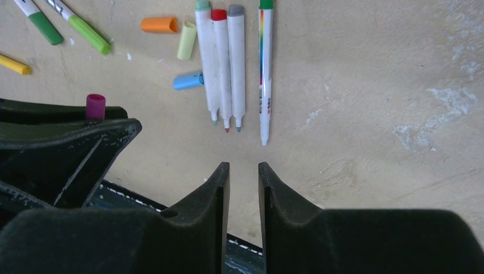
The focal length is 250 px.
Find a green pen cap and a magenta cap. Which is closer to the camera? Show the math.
Green pen cap: pixel (79, 25), depth ≈ 23.0 cm
Magenta cap: pixel (95, 100), depth ≈ 15.7 cm
Depths: 15.7 < 23.0
Closer to the camera: magenta cap
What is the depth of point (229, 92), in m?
0.219
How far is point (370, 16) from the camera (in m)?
0.161
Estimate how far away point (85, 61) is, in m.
0.268
